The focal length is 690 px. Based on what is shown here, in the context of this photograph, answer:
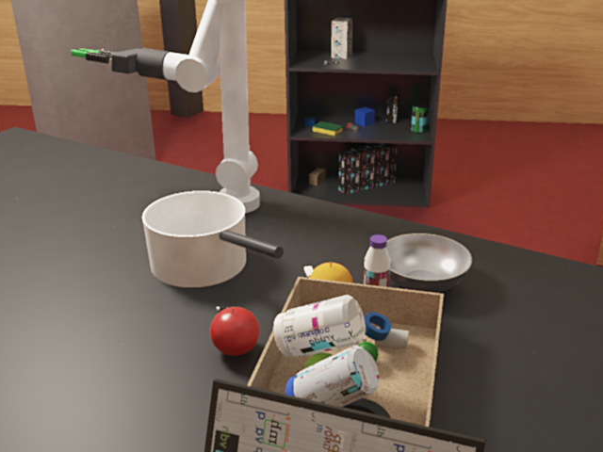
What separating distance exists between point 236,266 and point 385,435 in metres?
0.68

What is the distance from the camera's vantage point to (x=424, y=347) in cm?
117.3

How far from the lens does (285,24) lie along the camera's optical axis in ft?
9.17

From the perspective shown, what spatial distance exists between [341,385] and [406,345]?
25.9 cm

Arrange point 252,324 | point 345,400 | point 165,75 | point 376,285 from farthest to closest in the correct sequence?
point 165,75 → point 376,285 → point 252,324 → point 345,400

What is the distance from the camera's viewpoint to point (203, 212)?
149.7 cm

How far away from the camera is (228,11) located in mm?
1436

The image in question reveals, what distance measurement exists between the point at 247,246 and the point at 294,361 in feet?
0.77

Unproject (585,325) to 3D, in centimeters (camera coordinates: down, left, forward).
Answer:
(18.0, -51.5, 122.7)

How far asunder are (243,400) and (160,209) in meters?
0.71

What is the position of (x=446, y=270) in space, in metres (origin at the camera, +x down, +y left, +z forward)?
(0.091, -0.292, 1.381)

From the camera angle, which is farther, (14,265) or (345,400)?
(14,265)

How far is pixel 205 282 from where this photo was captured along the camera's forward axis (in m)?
1.36

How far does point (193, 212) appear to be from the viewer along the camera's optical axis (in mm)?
1496

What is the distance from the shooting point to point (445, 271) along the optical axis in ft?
4.53

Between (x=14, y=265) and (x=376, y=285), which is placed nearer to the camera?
(x=376, y=285)

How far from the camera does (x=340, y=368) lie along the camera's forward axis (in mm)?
930

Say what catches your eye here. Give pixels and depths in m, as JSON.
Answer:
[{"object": "jar", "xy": [337, 379], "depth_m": 0.930}, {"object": "pot", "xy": [201, 250], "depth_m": 1.321}, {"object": "bowl", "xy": [427, 262], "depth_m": 1.409}]
